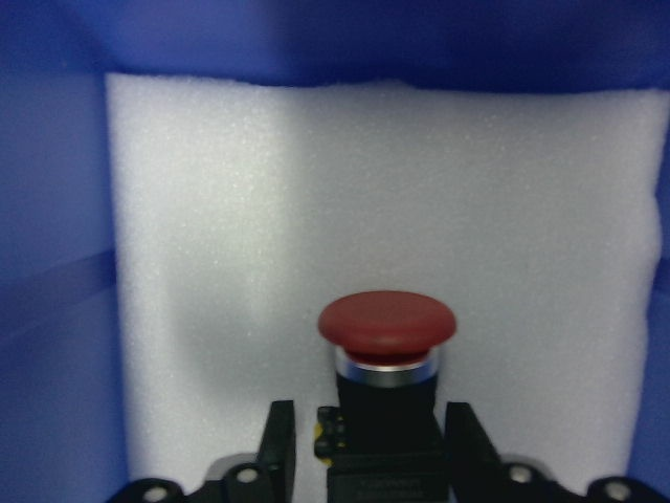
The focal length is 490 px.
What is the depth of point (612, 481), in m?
0.107
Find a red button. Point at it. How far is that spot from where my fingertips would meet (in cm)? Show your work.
Where the fingertips would meet: at (375, 427), depth ≈ 16.0 cm
Red button: at (380, 327), depth ≈ 12.9 cm
Ahead = object depth - fingertip depth = 12.9 - 16.0 = -3.1 cm
Right of the fingertips ≈ -0.1 cm
Down from the fingertips ≈ -3.8 cm
Total distance = sqrt(ahead^2 + right^2 + down^2) = sqrt((-3.1)^2 + (-0.1)^2 + (-3.8)^2) = 4.9 cm
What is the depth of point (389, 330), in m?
0.128
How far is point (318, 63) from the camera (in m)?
0.140
